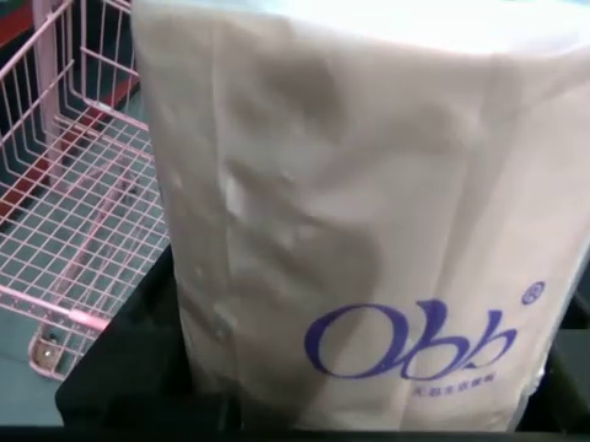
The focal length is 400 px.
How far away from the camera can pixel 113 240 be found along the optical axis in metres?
1.19

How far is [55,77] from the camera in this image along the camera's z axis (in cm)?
68.7

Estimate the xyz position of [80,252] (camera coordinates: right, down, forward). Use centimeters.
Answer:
(-60.2, 8.9, 116.1)

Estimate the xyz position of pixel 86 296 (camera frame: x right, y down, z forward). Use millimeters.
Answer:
(-560, 204, 1112)

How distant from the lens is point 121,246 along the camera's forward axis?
1180mm

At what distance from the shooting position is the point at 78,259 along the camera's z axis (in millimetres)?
1158

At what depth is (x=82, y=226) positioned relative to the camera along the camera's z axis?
120.3cm

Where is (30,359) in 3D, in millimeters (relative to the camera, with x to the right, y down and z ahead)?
(-618, 323, 968)

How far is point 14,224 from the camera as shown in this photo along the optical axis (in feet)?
3.81

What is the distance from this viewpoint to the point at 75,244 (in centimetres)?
119.0

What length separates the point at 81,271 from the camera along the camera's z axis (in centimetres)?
114.0

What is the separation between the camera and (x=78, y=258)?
1.16 metres
